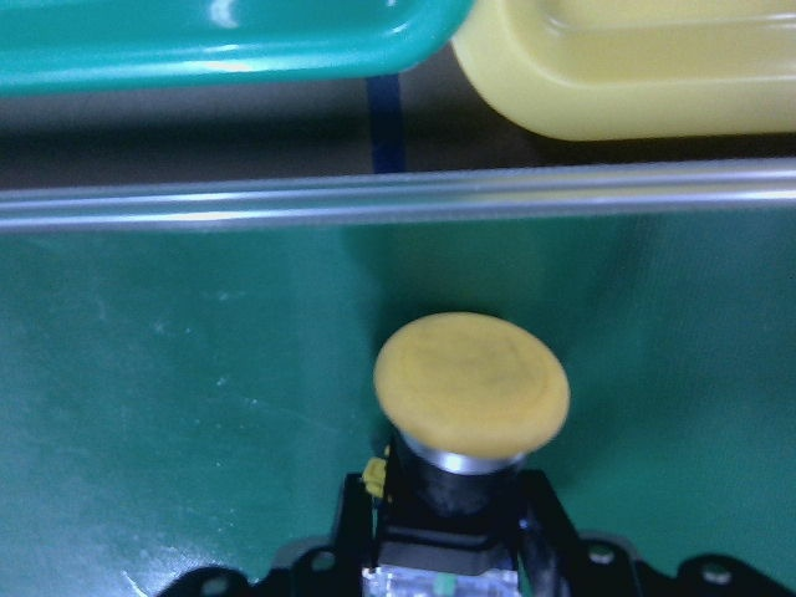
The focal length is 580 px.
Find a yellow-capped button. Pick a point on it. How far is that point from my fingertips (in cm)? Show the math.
Where the fingertips would meet: at (443, 506), depth ≈ 16.0 cm
Yellow-capped button: at (468, 384), depth ≈ 12.0 cm
Forward = object depth − fingertip depth = 12.0 − 16.0 = -4.0 cm
Right of the fingertips ≈ 0.2 cm
Down from the fingertips ≈ -4.0 cm
Total distance = √(forward² + right² + down²) = √((-4.0)² + 0.2² + (-4.0)²) = 5.7 cm
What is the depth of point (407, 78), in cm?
17.4
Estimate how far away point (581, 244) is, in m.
0.124
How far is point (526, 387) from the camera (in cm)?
12.0
